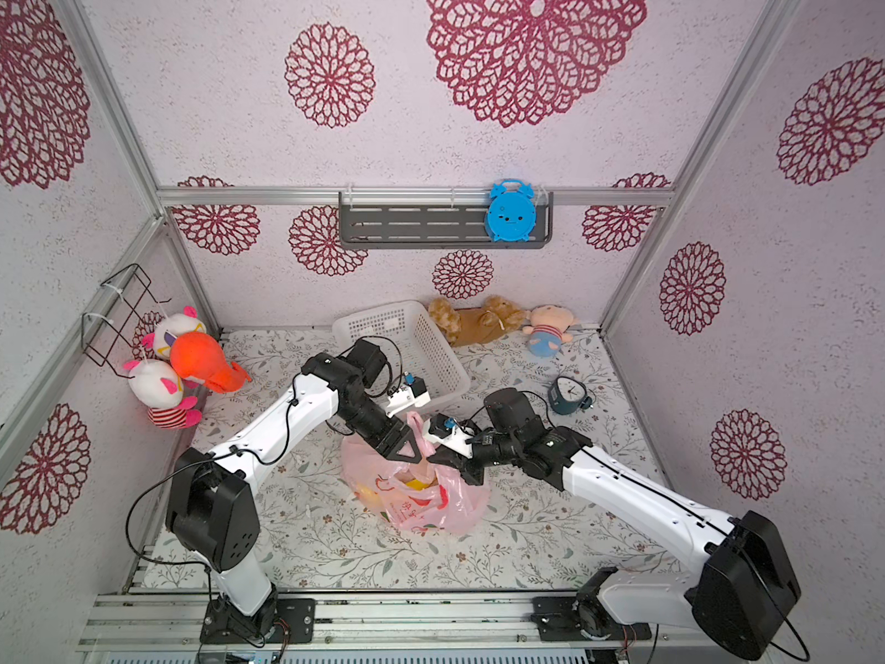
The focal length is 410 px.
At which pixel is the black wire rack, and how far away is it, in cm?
(108, 326), 76.4 cm
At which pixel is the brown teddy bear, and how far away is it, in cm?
(490, 322), 109.1 cm
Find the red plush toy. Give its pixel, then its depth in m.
(203, 357), 0.894 m
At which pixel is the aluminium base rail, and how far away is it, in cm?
(334, 622), 76.8 cm
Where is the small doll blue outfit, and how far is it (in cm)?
(548, 329), 114.2 cm
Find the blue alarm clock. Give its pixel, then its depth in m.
(511, 207), 0.917 m
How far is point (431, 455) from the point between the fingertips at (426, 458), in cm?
2.5
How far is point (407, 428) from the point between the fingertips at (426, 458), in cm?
10.8
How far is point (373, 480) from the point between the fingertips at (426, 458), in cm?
11.1
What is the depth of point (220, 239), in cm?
105.0
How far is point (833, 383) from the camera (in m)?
0.64
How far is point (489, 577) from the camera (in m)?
0.81
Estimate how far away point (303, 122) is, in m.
0.84
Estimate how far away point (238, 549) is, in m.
0.48
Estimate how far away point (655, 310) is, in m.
1.06
